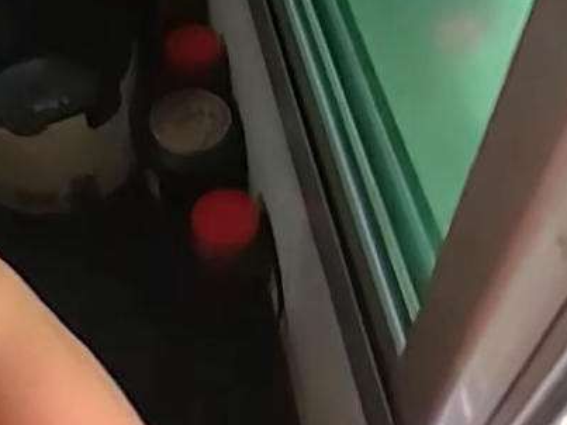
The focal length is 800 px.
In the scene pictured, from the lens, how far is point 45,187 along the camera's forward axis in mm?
910

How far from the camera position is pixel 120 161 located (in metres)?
0.934

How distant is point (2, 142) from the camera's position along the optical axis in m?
0.853

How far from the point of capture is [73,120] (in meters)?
0.853

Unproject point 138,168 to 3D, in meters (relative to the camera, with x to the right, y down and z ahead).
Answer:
(-0.177, -0.054, 0.954)

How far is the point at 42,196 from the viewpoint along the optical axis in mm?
921

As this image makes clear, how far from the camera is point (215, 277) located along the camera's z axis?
0.998 meters

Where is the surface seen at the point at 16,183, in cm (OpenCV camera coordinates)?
(-30.9, -3.3, 90.0)

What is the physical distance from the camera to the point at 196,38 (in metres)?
0.995

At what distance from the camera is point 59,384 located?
1.022 feet

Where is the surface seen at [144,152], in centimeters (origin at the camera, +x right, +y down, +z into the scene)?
(-16.9, -7.2, 94.8)

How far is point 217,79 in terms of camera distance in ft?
3.129
